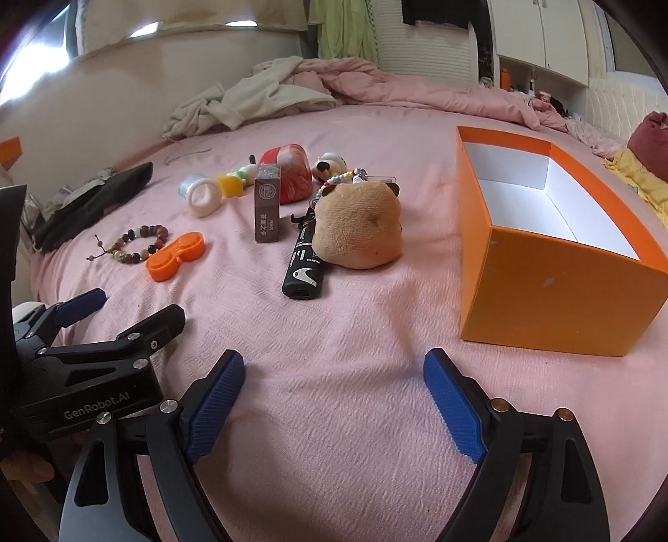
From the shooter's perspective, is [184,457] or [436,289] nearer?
[184,457]

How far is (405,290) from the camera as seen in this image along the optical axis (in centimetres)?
14.2

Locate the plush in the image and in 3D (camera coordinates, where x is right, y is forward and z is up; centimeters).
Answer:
(358, 225), at (1.4, 13.7, 3.2)

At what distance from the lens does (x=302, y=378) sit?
0.107 m

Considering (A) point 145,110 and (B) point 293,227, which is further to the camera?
(A) point 145,110

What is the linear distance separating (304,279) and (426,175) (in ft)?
0.703

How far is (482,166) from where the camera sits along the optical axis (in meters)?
0.243

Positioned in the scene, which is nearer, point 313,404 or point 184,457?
point 184,457

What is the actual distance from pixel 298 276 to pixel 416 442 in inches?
4.07

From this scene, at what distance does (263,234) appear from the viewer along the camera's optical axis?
0.197 metres

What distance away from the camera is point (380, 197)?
5.31 inches

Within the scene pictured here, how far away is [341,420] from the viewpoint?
9.1cm

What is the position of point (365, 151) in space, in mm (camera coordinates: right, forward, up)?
(51, 353, 202)

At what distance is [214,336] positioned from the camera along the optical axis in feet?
0.423

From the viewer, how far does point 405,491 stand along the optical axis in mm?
66

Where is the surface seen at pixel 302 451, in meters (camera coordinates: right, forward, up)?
(-0.012, 0.082, -0.064)

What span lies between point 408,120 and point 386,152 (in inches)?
13.98

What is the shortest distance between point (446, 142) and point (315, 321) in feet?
1.418
